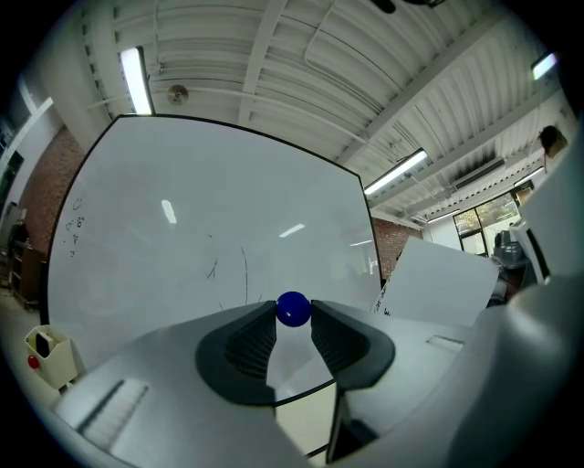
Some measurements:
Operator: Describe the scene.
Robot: A gripper is holding a small ball in front of a large whiteboard with a few faint marks on it. The room has a white ceiling with exposed beams and bright strip lights. There are windows on the right and a pale bin at the lower left.
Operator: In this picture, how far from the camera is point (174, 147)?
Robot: roughly 29.1 cm
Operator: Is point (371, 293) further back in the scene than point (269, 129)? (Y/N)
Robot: N
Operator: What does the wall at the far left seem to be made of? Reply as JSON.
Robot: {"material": "brick"}
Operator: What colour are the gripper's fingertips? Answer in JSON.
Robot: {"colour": "black"}
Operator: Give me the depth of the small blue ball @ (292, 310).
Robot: roughly 9.4 cm
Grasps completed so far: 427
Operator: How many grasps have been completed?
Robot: 427 grasps
